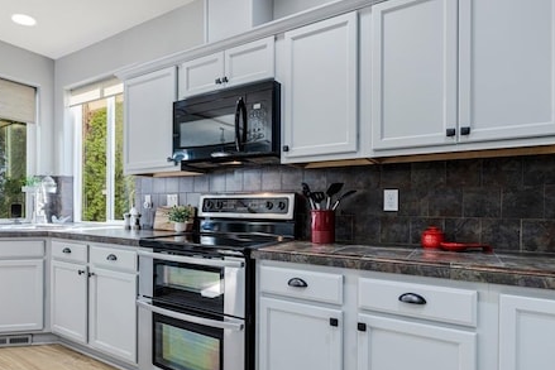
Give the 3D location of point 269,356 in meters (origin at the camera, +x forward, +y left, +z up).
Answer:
(1.74, 0.04, -0.84)

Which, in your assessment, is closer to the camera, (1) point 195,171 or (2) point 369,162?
(2) point 369,162

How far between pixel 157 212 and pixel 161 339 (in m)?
1.14

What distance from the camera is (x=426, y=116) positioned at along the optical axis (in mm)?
1799

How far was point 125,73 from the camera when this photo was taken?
2806 millimetres

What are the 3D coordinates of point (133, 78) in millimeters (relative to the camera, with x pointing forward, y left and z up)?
(2792, 1128, 820)

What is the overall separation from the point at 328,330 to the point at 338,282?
0.73 ft

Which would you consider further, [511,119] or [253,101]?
[253,101]

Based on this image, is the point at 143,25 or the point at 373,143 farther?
the point at 143,25

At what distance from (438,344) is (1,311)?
301 centimetres

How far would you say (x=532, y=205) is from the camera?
1.85 m

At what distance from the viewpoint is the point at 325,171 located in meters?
2.33

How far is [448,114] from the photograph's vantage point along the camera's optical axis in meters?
1.75

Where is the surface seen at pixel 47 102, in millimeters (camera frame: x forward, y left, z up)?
(3774, 2503, 891)

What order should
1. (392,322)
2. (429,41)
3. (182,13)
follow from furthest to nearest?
(182,13)
(429,41)
(392,322)

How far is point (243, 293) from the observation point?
1769 millimetres

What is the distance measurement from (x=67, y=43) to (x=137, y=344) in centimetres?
302

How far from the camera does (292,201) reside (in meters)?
2.33

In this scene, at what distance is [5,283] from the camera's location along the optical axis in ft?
8.51

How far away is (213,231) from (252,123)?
0.87 meters

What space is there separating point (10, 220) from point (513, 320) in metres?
4.10

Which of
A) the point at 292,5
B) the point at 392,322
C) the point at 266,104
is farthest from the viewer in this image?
the point at 292,5

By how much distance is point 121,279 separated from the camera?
226cm
